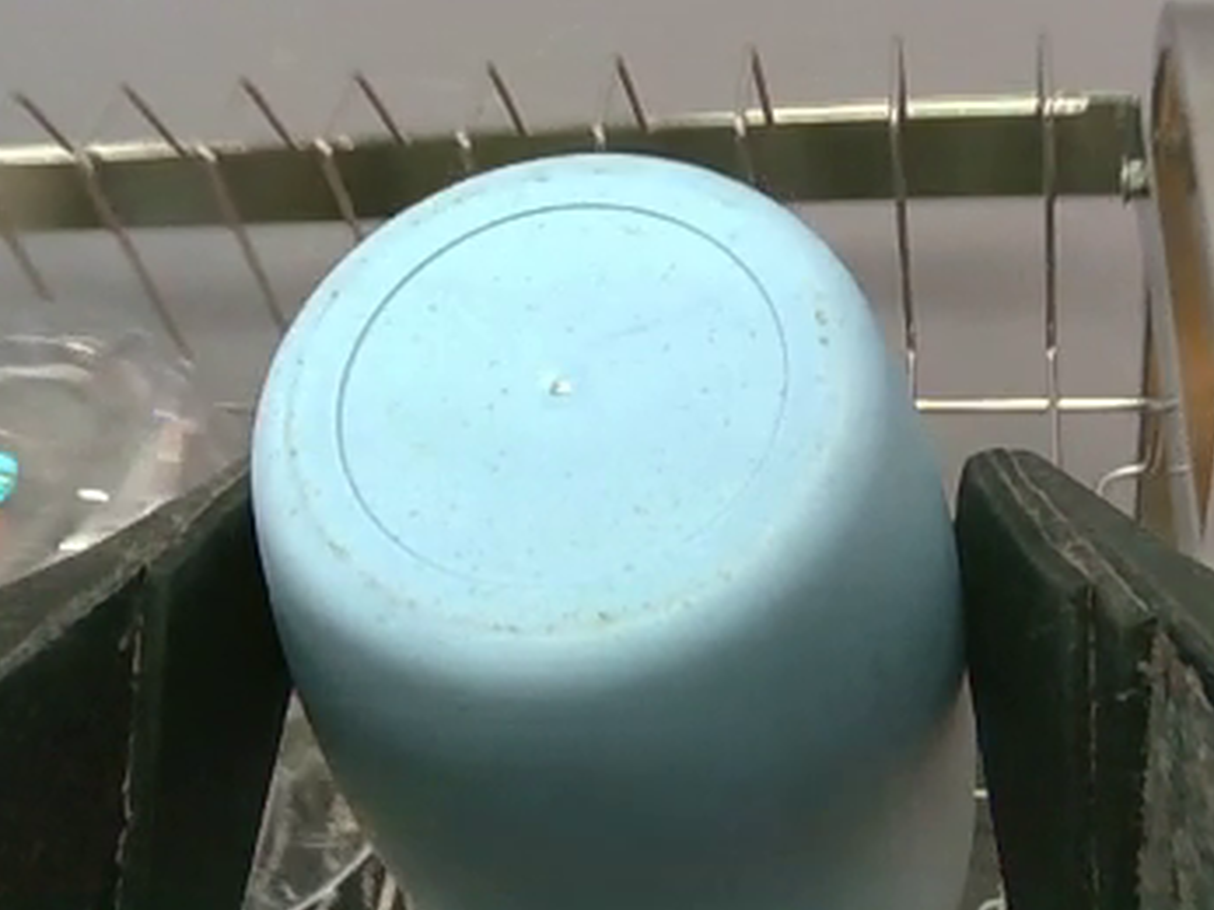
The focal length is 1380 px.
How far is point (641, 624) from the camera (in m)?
0.10
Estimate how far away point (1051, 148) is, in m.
0.27
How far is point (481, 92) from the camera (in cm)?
46.1
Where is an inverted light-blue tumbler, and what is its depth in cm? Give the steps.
Pixel: (582, 358)
Endpoints: (307, 706), (952, 544)
Span in pixels = √((952 - 307)² + (706 - 544)²) = 665 px
True span ≈ 5.8 cm
Depth = focal length · true span / span in pixels = 1380 · 5.8 / 665 = 12.0 cm
